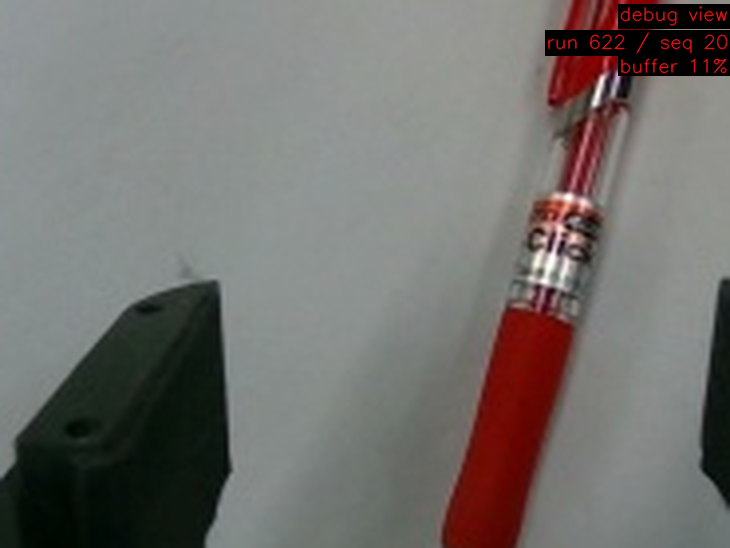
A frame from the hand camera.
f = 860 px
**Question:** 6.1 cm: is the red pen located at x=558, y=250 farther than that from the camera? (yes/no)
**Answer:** Yes

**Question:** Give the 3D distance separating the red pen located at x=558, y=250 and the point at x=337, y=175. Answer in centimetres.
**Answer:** 4.1 cm

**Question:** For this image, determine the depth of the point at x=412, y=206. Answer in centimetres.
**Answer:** 14.8 cm

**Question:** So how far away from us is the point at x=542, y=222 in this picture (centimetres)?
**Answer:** 13.6 cm

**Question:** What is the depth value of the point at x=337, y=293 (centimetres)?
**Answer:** 14.6 cm

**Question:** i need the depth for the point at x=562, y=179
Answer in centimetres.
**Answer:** 13.8 cm

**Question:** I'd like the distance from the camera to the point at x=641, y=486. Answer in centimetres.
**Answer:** 13.6 cm

